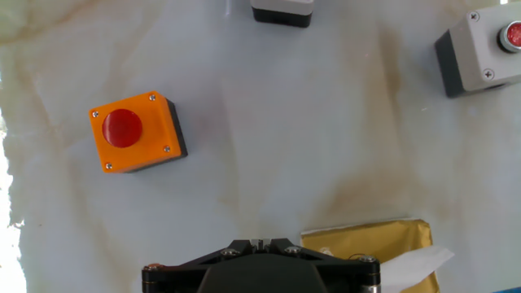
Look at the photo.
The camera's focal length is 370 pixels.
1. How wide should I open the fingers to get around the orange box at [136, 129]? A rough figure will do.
The orange box at [136, 129]: about 4 in.
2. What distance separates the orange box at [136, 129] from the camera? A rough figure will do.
The camera is 15 in from the orange box at [136, 129].
